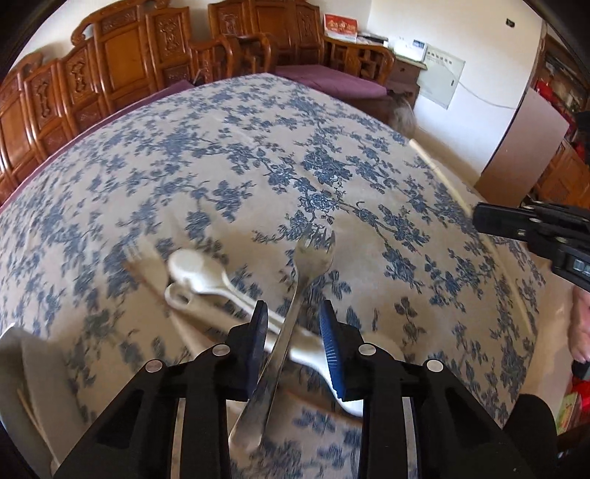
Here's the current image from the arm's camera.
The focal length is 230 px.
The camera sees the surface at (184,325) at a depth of 5.3 inches.
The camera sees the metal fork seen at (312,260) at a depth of 6.7 inches.
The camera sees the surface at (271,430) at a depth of 4.2 inches.
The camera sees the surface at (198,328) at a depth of 5.4 inches.
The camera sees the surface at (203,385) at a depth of 2.3 inches.
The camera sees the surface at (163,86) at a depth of 29.3 inches.
